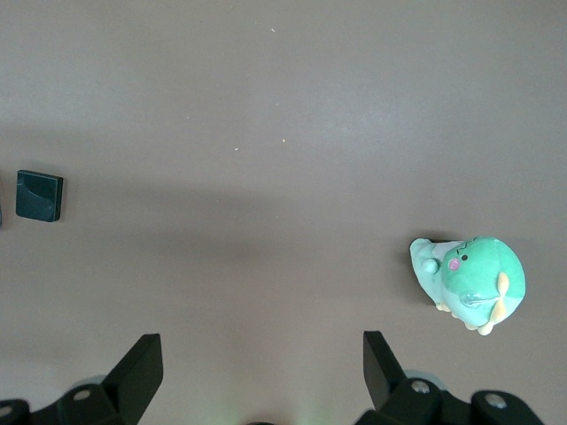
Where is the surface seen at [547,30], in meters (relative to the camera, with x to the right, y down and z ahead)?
(0.419, -0.294, 0.546)

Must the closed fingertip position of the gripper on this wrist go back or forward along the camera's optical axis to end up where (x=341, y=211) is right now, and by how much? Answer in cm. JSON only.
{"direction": "forward", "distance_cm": 44.8}

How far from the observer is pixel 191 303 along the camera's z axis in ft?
2.143

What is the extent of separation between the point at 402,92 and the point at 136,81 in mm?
453

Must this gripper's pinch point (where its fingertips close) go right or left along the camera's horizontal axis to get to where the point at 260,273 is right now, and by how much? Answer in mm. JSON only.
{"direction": "left", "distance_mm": 35}

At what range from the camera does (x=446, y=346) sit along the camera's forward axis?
650 mm

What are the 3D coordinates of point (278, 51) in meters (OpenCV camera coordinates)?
(-0.012, -0.270, 0.568)

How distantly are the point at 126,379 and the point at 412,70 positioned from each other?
59.9cm

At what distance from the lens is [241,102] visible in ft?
1.919

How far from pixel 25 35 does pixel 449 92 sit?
724mm

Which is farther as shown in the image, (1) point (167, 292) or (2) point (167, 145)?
(1) point (167, 292)

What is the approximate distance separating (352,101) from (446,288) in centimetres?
33.1

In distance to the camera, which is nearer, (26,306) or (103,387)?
(103,387)

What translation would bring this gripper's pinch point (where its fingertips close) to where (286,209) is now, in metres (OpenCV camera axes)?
(0.012, -0.068, 0.451)

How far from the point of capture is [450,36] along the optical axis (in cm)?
55.4

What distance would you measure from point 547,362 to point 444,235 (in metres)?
0.328

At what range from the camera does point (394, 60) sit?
1.849 ft

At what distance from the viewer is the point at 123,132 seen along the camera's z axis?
601 millimetres

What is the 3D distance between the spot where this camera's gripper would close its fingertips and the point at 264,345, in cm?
53.8

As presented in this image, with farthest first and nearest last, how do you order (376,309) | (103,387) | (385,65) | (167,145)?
(376,309) > (167,145) > (385,65) > (103,387)

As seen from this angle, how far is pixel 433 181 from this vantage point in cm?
59.6

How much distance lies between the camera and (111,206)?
0.626 meters

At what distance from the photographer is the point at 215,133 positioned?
1.954 feet

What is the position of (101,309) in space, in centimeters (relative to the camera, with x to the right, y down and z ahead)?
(-35.9, 18.6, 66.3)

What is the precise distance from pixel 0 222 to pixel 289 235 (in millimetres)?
543

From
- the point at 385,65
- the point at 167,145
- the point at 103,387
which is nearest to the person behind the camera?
the point at 103,387

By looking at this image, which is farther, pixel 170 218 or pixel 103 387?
pixel 170 218
